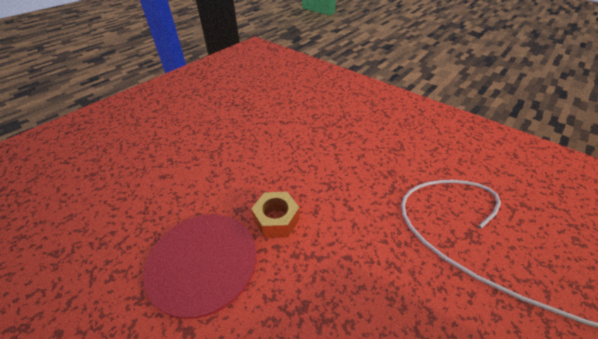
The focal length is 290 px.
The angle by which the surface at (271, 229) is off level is 90°.
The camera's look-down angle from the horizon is 45°.
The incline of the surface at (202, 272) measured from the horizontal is 0°.
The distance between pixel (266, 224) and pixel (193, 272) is 71 mm.
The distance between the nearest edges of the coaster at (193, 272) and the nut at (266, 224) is 9 mm.
